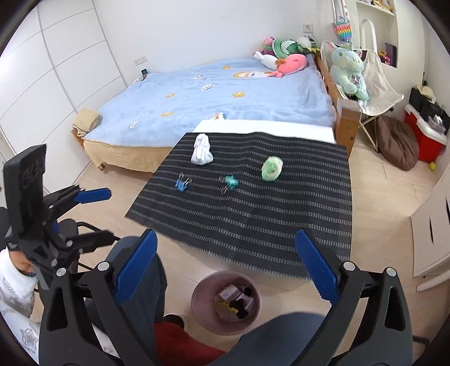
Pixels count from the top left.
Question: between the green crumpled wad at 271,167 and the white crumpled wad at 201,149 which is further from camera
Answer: the white crumpled wad

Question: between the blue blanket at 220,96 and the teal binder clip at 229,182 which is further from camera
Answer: the blue blanket

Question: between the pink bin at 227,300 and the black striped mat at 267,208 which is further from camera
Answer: the pink bin

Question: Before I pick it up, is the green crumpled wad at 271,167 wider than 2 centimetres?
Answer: yes

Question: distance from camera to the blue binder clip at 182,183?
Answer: 34.5 centimetres

